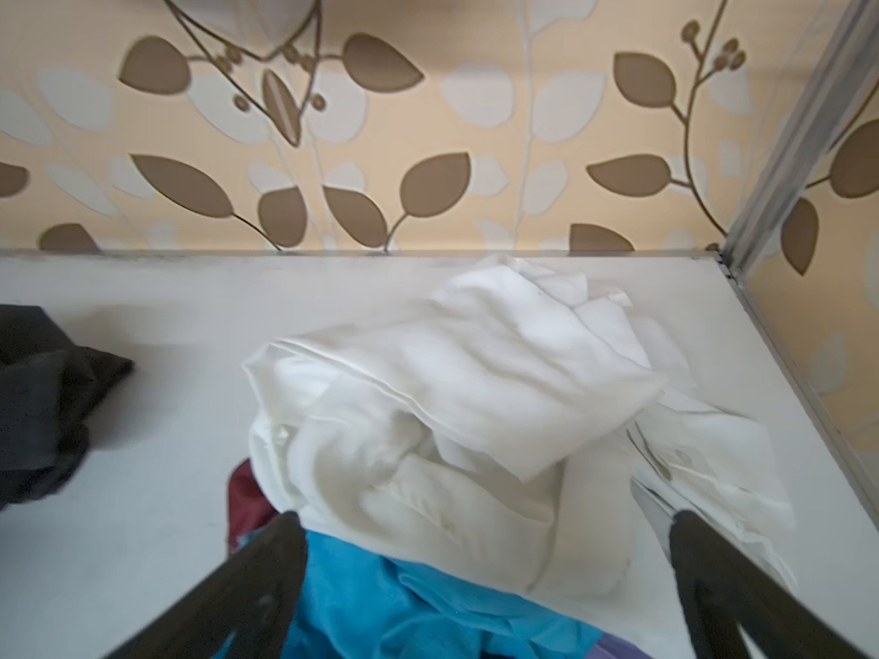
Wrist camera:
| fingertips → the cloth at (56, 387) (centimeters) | 38 |
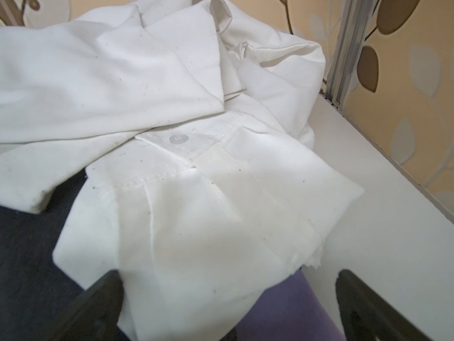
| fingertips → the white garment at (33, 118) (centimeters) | 14 |
